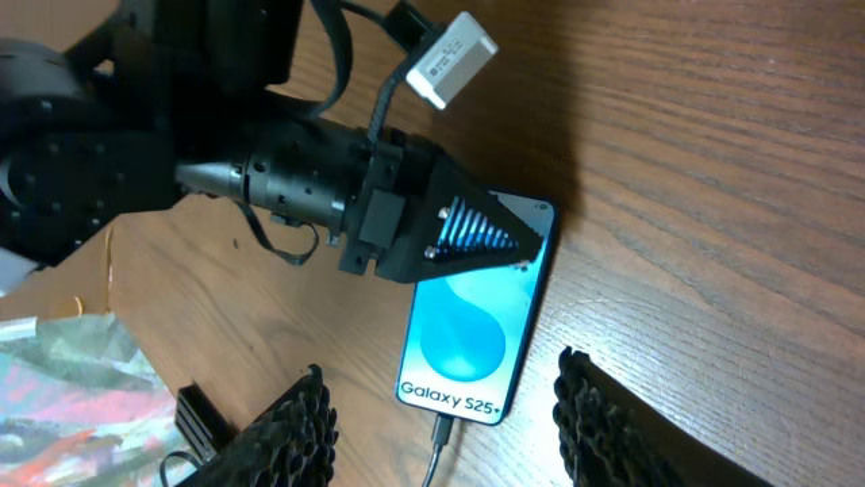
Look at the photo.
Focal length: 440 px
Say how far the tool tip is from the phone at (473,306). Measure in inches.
7.4 in.
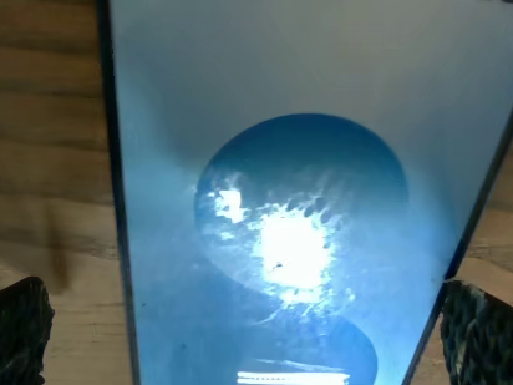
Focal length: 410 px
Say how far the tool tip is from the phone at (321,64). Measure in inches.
2.3 in.
